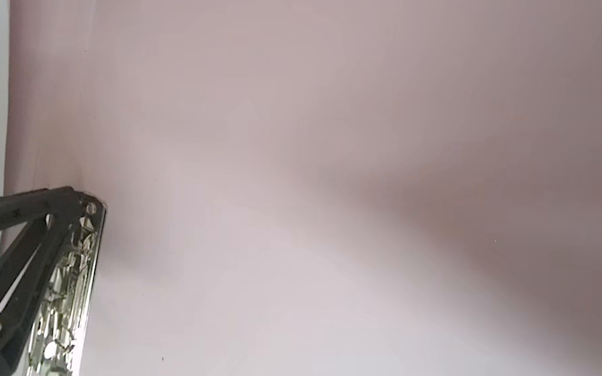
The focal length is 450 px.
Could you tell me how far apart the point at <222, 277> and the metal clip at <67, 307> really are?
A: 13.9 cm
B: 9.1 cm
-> B: 9.1 cm
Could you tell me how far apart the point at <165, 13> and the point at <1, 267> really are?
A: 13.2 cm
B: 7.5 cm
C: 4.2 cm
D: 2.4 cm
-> A: 13.2 cm
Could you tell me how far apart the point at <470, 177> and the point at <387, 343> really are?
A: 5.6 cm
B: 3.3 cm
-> A: 5.6 cm
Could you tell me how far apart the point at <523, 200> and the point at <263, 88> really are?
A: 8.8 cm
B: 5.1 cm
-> A: 8.8 cm
